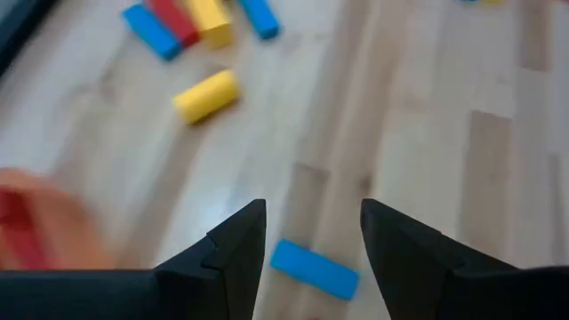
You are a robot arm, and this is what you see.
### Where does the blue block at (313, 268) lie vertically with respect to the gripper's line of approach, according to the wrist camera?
Down 11.0 centimeters

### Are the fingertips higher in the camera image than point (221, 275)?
Yes

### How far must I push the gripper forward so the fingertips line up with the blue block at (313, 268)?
10.0 centimeters

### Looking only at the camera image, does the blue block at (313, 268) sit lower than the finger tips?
Yes

